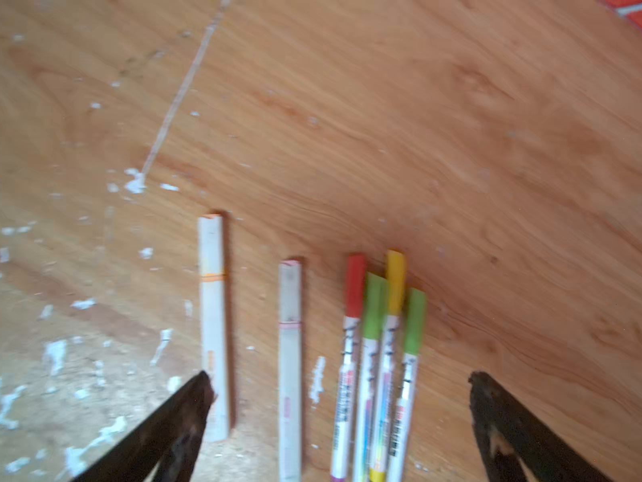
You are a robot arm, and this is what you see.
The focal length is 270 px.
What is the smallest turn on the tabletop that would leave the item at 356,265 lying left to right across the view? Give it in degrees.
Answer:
approximately 89°
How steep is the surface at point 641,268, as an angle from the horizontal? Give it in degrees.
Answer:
approximately 0°
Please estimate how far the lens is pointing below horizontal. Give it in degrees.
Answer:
approximately 82°
